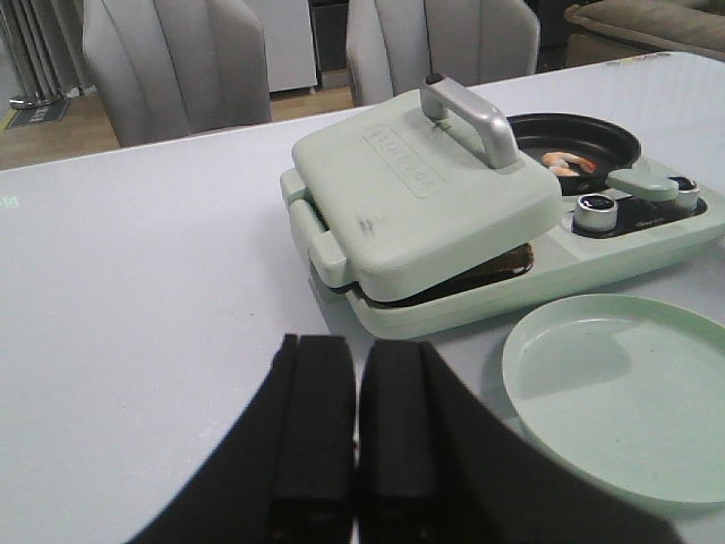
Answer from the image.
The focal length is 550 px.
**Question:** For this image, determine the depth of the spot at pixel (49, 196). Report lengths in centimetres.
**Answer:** 72.9 cm

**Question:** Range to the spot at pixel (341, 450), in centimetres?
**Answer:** 7.8 cm

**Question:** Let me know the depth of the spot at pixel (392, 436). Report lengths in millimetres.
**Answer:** 84 mm

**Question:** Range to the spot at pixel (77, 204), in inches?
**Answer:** 27.8 in

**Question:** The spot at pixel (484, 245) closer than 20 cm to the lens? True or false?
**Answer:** False

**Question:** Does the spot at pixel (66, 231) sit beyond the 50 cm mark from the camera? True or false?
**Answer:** True

